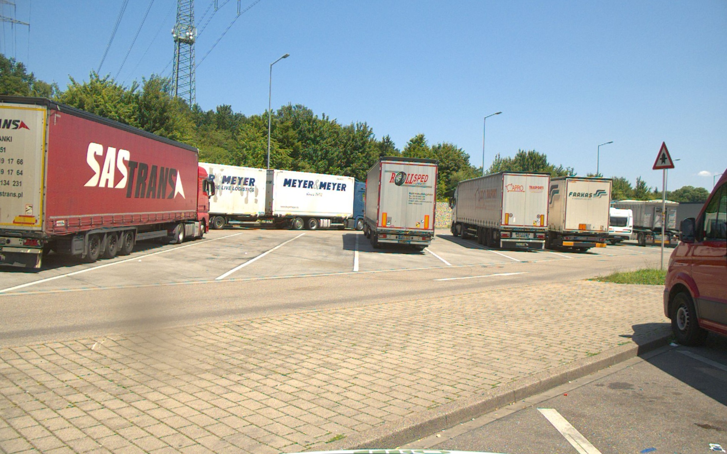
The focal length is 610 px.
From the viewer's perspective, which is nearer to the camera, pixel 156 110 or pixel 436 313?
pixel 436 313

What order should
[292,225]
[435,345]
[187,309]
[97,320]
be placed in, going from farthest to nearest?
[292,225] → [187,309] → [97,320] → [435,345]

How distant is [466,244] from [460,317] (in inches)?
1049

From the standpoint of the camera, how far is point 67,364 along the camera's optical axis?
18.7 ft

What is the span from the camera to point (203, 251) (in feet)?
76.7

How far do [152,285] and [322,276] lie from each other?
4652 millimetres

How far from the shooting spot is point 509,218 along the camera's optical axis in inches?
1257

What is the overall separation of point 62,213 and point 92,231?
198 cm

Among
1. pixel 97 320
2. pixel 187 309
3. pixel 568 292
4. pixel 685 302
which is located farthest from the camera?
pixel 568 292

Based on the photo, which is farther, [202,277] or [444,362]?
[202,277]

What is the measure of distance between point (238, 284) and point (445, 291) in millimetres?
4904

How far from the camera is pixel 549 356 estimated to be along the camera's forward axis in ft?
22.0

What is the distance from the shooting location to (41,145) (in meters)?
14.4

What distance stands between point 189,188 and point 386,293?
16.4 m

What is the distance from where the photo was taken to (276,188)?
42.9m

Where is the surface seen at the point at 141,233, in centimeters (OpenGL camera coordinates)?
(-905, -38, -2430)

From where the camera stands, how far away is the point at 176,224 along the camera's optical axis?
1012 inches

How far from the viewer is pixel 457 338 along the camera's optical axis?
7559 millimetres

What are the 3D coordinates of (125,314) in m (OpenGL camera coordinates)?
(-3.71, -1.33, -9.31)

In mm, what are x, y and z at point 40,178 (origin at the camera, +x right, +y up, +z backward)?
(-7752, 1021, -14396)

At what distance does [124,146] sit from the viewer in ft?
63.4

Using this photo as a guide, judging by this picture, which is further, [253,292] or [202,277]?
[202,277]

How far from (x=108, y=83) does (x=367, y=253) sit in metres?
29.2
